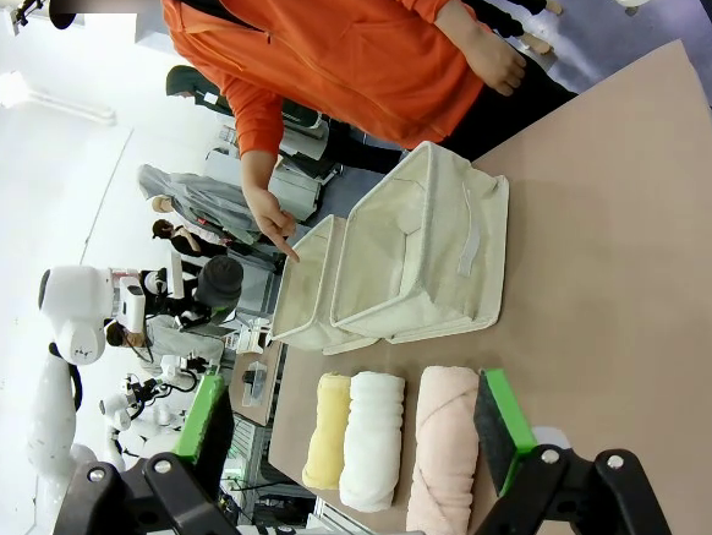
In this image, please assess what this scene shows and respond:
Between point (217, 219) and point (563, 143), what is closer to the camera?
point (563, 143)

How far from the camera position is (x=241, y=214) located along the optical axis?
2.69 metres

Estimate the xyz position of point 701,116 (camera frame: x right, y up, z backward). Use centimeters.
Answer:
(33.9, 14.9, -32.5)

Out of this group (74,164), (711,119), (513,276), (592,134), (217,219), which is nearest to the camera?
(711,119)

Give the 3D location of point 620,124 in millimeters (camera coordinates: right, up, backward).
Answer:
(300, 163, -424)

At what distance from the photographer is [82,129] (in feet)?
16.96

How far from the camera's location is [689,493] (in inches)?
9.79

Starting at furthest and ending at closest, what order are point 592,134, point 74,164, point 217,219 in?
1. point 74,164
2. point 217,219
3. point 592,134

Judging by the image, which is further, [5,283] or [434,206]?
[5,283]

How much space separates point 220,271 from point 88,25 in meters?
4.89

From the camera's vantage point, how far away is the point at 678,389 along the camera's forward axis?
29.4cm

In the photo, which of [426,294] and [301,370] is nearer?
[426,294]

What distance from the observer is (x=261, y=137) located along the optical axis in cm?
83.4

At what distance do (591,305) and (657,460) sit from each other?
6.89 inches

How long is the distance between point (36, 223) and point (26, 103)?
1924 mm

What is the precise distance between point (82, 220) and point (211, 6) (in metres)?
5.31

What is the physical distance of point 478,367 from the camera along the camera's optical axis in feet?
1.77

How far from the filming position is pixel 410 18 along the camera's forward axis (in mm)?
654

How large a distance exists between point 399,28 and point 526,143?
29.0 centimetres

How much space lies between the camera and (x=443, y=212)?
52.8cm

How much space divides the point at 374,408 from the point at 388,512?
170 millimetres

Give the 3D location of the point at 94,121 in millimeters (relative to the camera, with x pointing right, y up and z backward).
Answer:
(-3692, 2051, -5302)

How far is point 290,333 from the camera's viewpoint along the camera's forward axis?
86.8 cm
